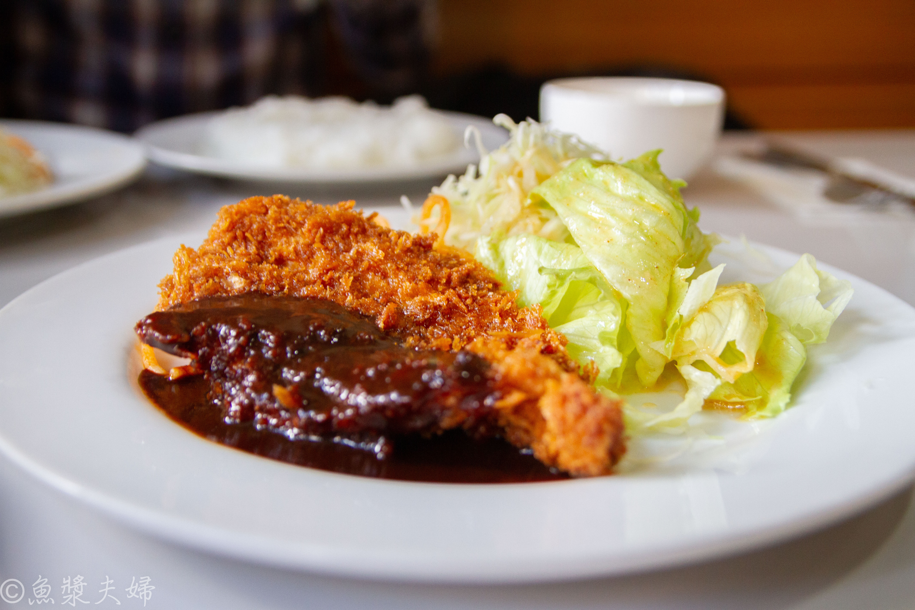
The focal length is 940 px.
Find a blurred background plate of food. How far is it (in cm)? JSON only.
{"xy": [323, 140], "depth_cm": 53.6}
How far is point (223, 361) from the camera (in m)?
0.302
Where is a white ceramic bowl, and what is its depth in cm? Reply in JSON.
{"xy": [639, 117], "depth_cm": 48.1}
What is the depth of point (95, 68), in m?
0.762
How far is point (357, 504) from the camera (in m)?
0.248
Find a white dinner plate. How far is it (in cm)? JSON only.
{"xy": [192, 155], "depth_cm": 54.9}
